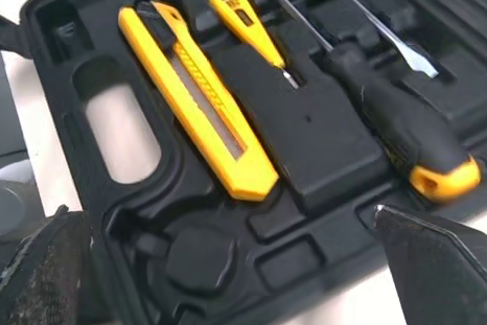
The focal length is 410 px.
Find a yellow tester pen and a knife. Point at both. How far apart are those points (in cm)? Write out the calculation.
Yellow tester pen: pixel (232, 1), depth ≈ 22.2 cm
Knife: pixel (195, 101), depth ≈ 19.2 cm
Difference across the image ≈ 6.4 cm
Depth difference = 22.2 - 19.2 = 3.0 cm
Distance = √(difference across the image² + depth difference²) = √(6.4² + 3.0²) = 7.1 cm
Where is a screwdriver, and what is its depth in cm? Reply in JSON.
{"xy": [394, 120], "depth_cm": 16.5}
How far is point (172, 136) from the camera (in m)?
0.182
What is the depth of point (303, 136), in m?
0.176
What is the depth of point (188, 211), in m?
0.174
